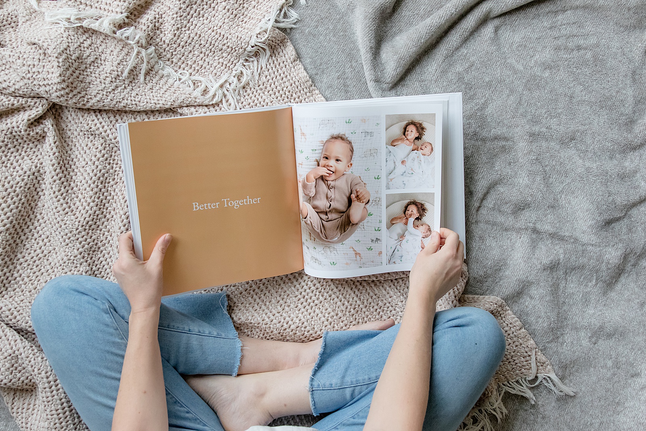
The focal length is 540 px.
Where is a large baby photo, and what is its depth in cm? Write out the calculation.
Position in the image: (340, 190)
Edge pixels: (336, 117), (343, 269)
Apparent span = sqrt((343 - 336)^2 + (269 - 117)^2) = 152 px
True span: about 23.2 cm
Distance from the camera = focal length * true span / apparent span = 540 * 23.2 / 152 = 82.4 cm
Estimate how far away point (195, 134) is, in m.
0.791
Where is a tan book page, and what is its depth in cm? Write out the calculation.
Position in the image: (218, 196)
Edge pixels: (186, 117), (253, 278)
Apparent span = sqrt((253 - 186)^2 + (278 - 117)^2) = 174 px
True span: about 26.4 cm
Distance from the camera = focal length * true span / apparent span = 540 * 26.4 / 174 = 81.9 cm
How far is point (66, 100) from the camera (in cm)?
84.5
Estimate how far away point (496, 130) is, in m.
0.887
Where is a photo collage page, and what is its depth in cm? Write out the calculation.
Position in the image: (367, 187)
Edge pixels: (349, 276), (382, 106)
Apparent span = sqrt((382 - 349)^2 + (276 - 106)^2) = 173 px
True span: about 26.3 cm
Distance from the camera = focal length * true span / apparent span = 540 * 26.3 / 173 = 82.1 cm
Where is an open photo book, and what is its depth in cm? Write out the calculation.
Position in the image: (294, 187)
Edge pixels: (128, 204), (462, 169)
Apparent span = sqrt((462 - 128)^2 + (204 - 169)^2) = 336 px
True span: about 50.8 cm
Distance from the camera = focal length * true span / apparent span = 540 * 50.8 / 336 = 81.6 cm
